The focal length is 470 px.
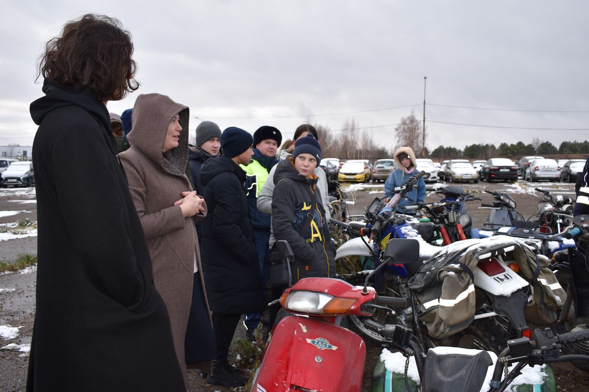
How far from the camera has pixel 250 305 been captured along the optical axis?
11.3ft

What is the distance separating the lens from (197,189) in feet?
14.3

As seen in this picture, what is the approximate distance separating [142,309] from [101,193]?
0.44 m

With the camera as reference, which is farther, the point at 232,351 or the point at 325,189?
the point at 325,189

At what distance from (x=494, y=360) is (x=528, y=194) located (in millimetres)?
18370

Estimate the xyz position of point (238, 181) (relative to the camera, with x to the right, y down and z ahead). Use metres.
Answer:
(-0.41, -0.11, 3.48)

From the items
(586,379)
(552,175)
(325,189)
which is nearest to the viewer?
(586,379)

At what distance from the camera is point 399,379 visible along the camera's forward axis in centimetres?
240

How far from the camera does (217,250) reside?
3.44m

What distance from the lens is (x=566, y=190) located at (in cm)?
2022

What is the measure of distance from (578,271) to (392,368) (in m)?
1.82

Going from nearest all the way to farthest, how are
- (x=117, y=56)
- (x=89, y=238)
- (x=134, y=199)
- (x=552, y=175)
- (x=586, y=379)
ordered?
(x=89, y=238) < (x=117, y=56) < (x=134, y=199) < (x=586, y=379) < (x=552, y=175)

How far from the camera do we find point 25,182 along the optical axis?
30.5 meters

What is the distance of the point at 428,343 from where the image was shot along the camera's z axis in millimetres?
3351

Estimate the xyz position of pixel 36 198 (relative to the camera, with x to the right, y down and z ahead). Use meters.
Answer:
(-0.86, 0.01, 1.60)

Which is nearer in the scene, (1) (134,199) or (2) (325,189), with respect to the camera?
(1) (134,199)

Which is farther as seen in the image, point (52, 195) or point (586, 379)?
point (586, 379)

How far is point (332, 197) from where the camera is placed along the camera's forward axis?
738cm

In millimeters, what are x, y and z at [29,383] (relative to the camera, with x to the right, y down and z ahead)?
(-1007, 712, 1802)

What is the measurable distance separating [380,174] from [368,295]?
25841mm

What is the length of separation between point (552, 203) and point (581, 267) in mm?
3403

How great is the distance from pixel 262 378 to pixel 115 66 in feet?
5.35

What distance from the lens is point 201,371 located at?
3.63 meters
